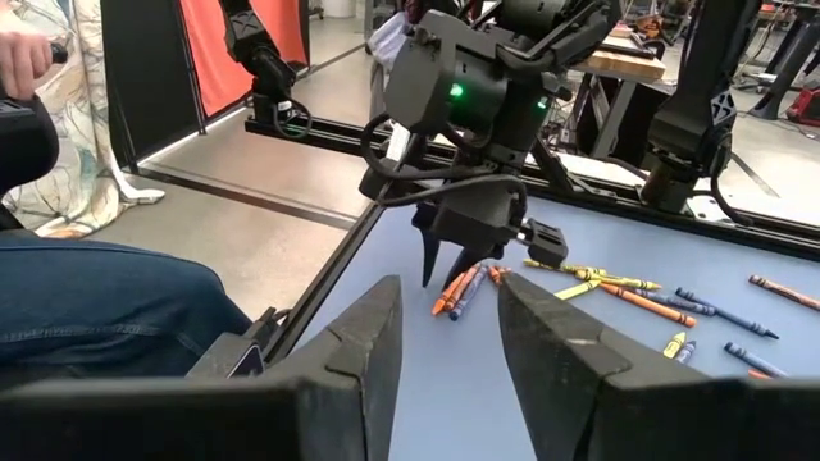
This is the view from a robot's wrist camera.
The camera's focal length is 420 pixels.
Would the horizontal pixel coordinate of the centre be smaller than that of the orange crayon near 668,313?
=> Yes
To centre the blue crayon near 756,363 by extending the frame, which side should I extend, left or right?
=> Right
